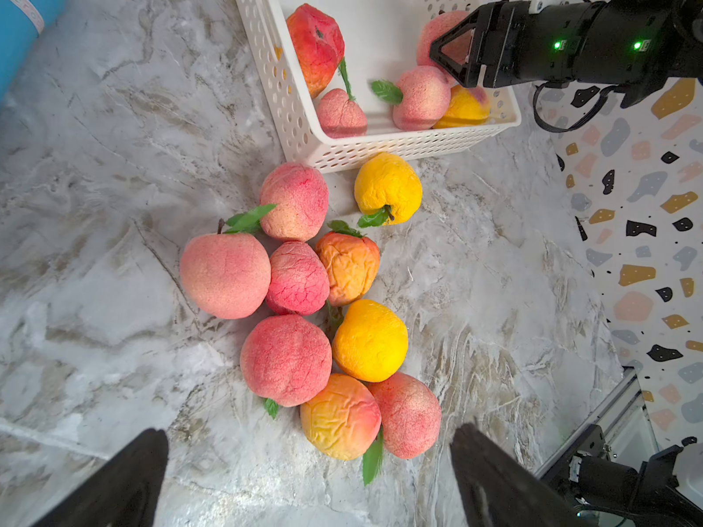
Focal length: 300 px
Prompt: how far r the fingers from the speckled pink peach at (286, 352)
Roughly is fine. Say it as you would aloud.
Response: thirteen centimetres

